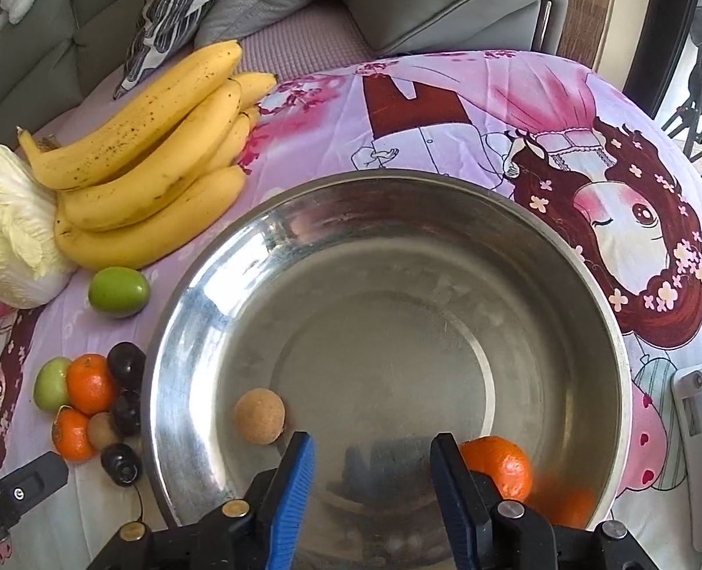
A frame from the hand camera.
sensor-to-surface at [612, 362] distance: 12.7 cm.
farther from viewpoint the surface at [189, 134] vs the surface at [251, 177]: The surface at [251, 177].
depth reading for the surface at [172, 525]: 12.2 cm.
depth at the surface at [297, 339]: 19.2 cm.
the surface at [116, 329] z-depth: 22.4 cm.
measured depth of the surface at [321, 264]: 21.1 cm.
